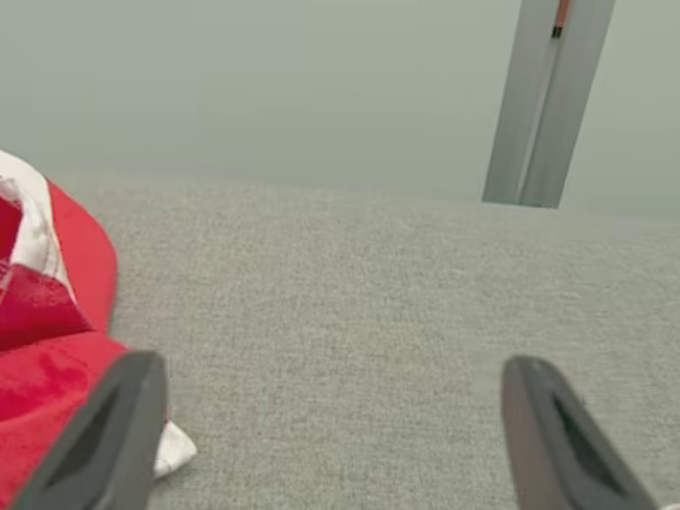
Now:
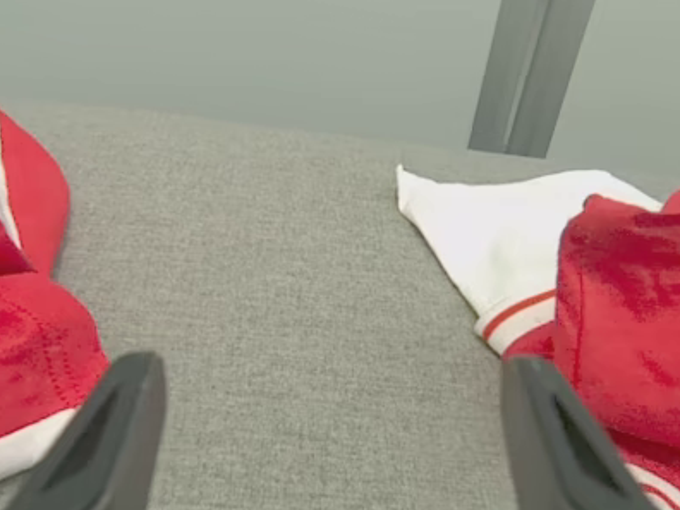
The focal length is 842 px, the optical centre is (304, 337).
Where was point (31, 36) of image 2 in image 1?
[64, 105]
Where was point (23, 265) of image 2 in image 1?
[84, 325]
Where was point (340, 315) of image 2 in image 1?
[372, 363]
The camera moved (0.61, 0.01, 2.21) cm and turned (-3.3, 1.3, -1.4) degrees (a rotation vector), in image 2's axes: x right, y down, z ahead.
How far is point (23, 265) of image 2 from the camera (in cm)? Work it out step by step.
Same point in image 1: (84, 325)
Lens distortion: small
With the camera's turn undone = (84, 325) rotated by (3.3, -1.3, 1.4) degrees = (64, 271)
Disparity in x = 64 − 23 = 41 px
Pixels from centre = 64 − 304 = -240 px
Depth = (focal length × move right − pixels from centre × move ahead) / disparity = (842 × 0.61 − (-240) × 2.21) / 41 = (513.62 − (-530.4)) / 41 = 1044.02 / 41 = 25.5 cm
